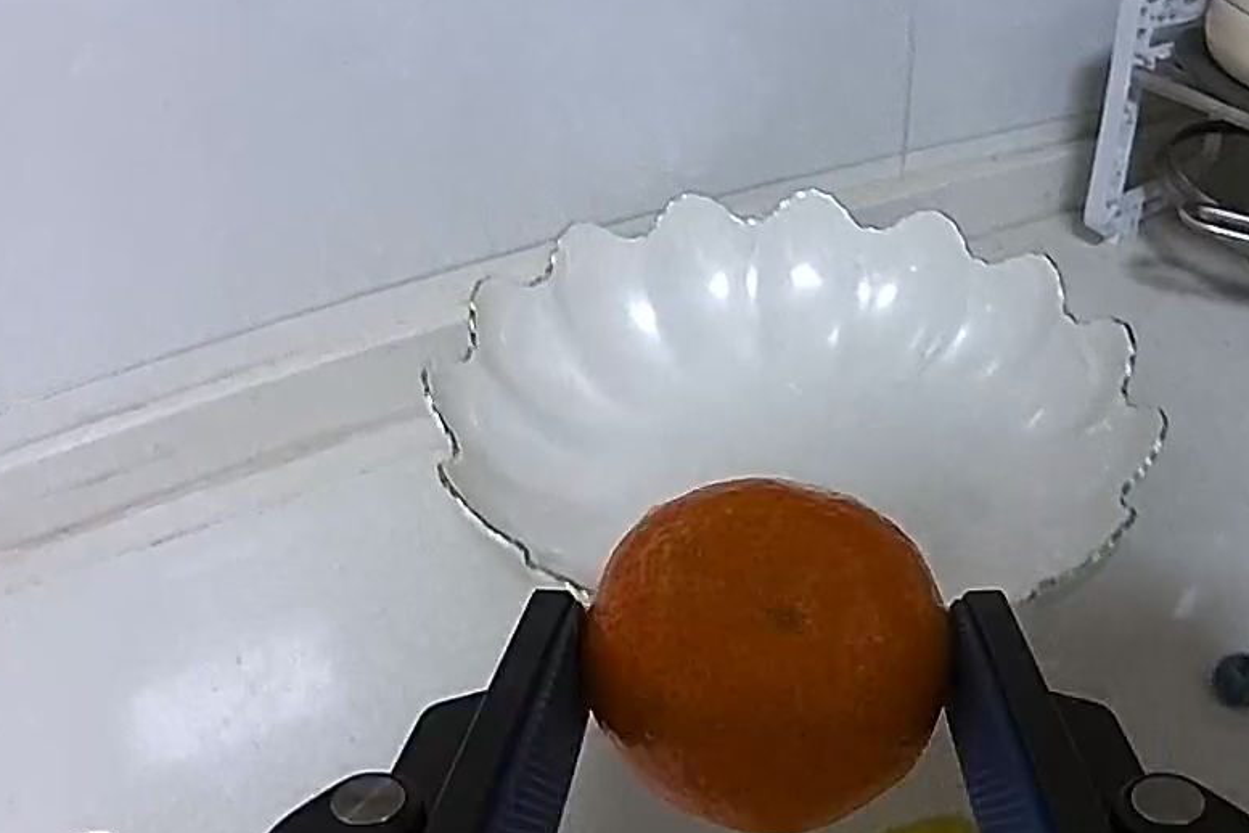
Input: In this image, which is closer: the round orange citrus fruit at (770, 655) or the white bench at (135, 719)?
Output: The round orange citrus fruit
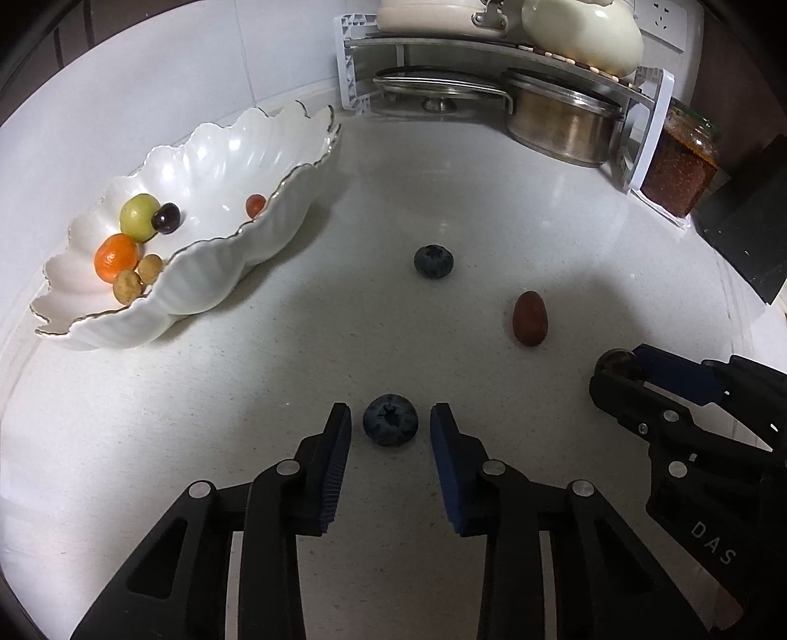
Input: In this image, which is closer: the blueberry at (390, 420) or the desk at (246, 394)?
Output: The blueberry
